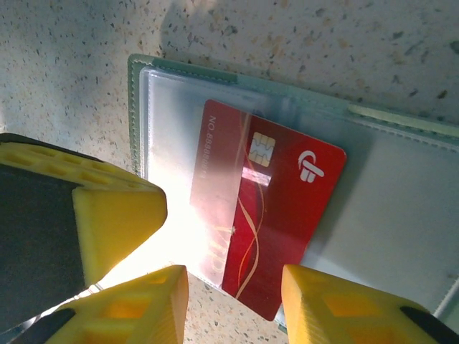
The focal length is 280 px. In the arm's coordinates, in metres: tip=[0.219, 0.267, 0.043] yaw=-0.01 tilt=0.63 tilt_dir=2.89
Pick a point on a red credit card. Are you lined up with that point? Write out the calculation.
Red credit card: pixel (287, 214)
Where the gripper would land if it went straight down: (268, 247)
Error right in the image: about 0.007 m
Error up in the image: about 0.016 m
Image right, in the arm's axes = (cos(yaw), sin(yaw)) = (cos(-0.01), sin(-0.01)) = (1.000, -0.010)
Image up, in the arm's axes = (-sin(yaw), cos(yaw)) = (0.010, 1.000)
Move = error right * image right + error up * image up = 0.007 * (1.000, -0.010) + 0.016 * (0.010, 1.000) = (0.007, 0.016) m
New position = tip + move = (0.219, 0.267) + (0.007, 0.016) = (0.226, 0.283) m
Length of the move = sqrt(0.007^2 + 0.016^2) = 0.017 m
Lined up (within 0.02 m)? 0.017 < 0.02, so yes
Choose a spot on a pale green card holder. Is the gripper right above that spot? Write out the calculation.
Pale green card holder: pixel (186, 67)
Where the gripper would land if it went straight down: (268, 247)
Error right in the image: about -0.046 m
Error up in the image: about 0.069 m
Image right, in the arm's axes = (cos(yaw), sin(yaw)) = (cos(-0.01), sin(-0.01)) = (1.000, -0.010)
Image up, in the arm's axes = (-sin(yaw), cos(yaw)) = (0.010, 1.000)
Move = error right * image right + error up * image up = -0.046 * (1.000, -0.010) + 0.069 * (0.010, 1.000) = (-0.045, 0.069) m
New position = tip + move = (0.219, 0.267) + (-0.045, 0.069) = (0.174, 0.336) m
Length of the move = sqrt((-0.045)^2 + 0.069^2) = 0.082 m
Lined up (within 0.02 m)? 0.082 >= 0.02, so no
